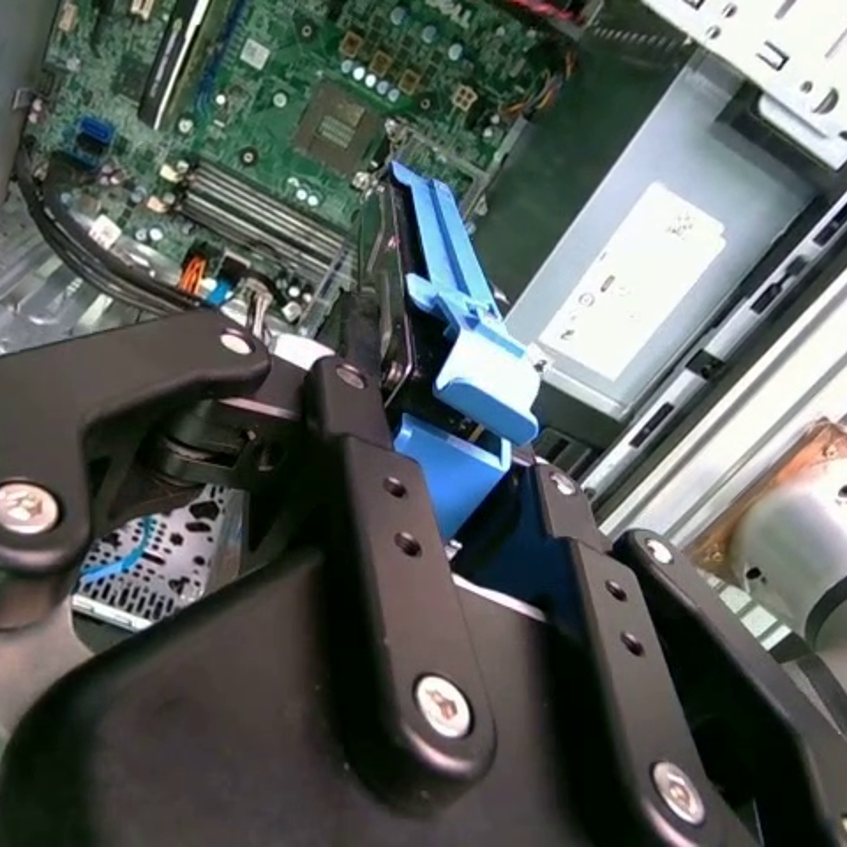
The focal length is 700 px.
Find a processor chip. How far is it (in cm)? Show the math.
Location: (336, 133)
Opposite edges: (305, 112), (372, 145)
Apparent size = √((372 - 305)² + (145 - 112)²) = 75 px
Real size ≈ 4.1 cm
Depth = focal length · real size / apparent size = 700 · 4.1 / 75 = 38.3 cm
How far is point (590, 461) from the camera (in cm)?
34.1
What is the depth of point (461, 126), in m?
0.39
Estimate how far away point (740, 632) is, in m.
0.10
